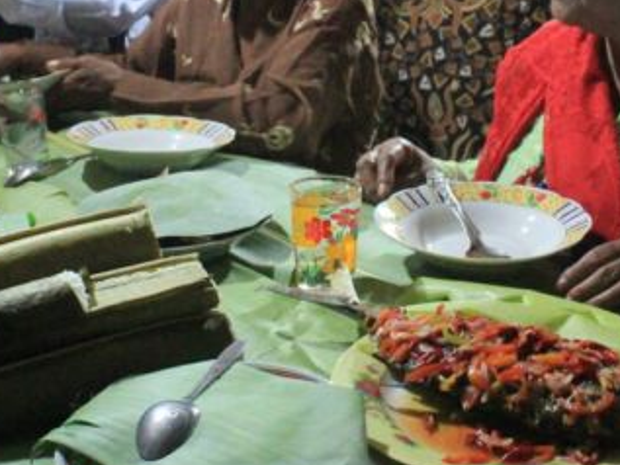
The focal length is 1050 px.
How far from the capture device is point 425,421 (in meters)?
1.16

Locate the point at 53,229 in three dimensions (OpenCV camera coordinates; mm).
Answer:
(-346, -5, 1410)

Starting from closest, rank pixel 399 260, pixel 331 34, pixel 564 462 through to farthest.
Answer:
pixel 564 462, pixel 399 260, pixel 331 34

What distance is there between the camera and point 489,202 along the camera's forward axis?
5.82ft

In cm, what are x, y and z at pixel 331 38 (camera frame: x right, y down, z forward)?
(5, -48, 254)

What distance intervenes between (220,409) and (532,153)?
3.74 feet

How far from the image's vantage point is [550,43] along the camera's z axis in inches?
81.3

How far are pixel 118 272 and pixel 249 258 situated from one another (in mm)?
377

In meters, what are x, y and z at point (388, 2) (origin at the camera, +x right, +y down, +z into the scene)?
(0.23, -0.67, 3.01)

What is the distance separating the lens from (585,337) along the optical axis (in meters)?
1.31

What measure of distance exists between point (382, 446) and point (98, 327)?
1.17ft

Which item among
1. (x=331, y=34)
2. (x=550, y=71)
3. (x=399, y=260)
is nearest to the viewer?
(x=399, y=260)

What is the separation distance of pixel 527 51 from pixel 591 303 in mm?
816

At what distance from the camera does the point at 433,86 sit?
2970 mm

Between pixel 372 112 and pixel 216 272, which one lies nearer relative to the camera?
pixel 216 272

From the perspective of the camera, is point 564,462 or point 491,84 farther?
point 491,84

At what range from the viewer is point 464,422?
3.77 ft

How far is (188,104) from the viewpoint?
250 cm

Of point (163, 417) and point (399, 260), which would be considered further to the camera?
point (399, 260)

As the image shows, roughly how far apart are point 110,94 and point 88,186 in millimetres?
633

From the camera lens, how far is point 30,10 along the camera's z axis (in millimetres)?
3302

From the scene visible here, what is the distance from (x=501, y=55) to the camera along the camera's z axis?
285 centimetres

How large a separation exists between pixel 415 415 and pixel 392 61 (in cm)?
200
